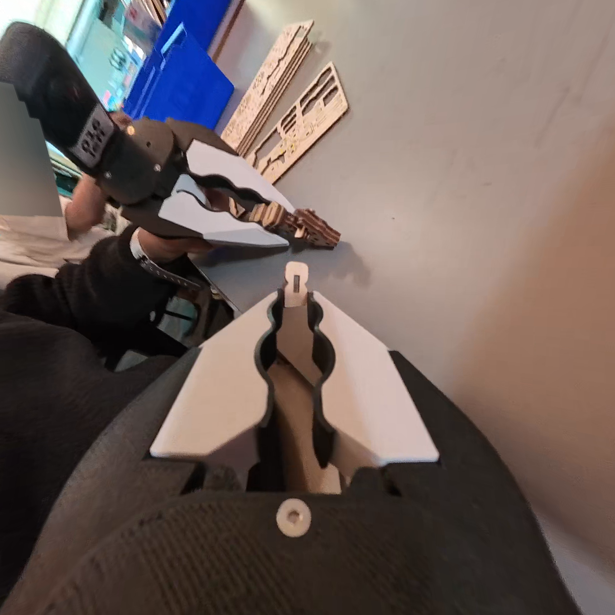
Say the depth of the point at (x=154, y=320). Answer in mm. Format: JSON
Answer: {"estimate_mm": 1051}
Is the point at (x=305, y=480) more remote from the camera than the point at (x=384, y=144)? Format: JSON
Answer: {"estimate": false}
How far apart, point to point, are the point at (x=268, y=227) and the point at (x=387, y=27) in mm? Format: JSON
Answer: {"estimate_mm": 203}
